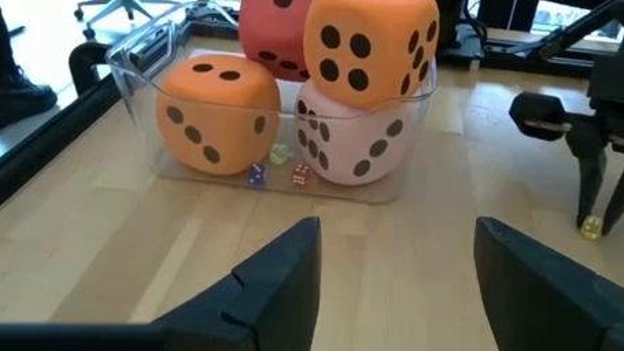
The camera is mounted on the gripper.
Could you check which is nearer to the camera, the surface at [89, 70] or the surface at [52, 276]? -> Pretty sure it's the surface at [52, 276].
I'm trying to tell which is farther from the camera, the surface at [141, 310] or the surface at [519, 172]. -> The surface at [519, 172] is further.
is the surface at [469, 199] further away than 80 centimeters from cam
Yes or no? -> no
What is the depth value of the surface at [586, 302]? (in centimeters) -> I'd estimate 6.3 centimeters.
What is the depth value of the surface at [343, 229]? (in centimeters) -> It's about 34.1 centimeters away.
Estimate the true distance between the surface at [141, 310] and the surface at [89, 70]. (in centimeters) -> 37.2 centimeters
